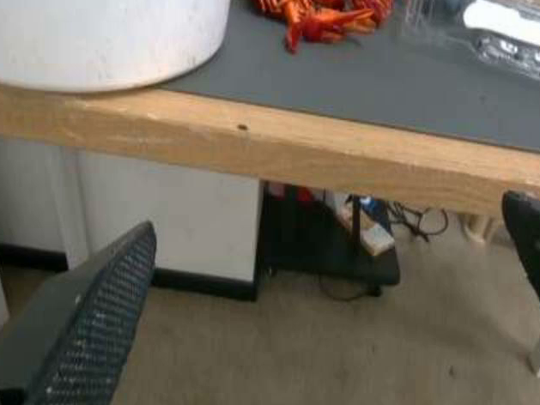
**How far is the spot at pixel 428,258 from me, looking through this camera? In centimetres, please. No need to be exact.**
141 centimetres.

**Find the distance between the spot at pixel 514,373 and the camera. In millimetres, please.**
1123 millimetres.

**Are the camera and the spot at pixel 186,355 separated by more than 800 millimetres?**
Yes.

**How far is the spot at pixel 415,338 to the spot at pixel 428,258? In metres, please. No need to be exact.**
0.30 metres.

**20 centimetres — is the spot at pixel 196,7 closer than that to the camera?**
No.

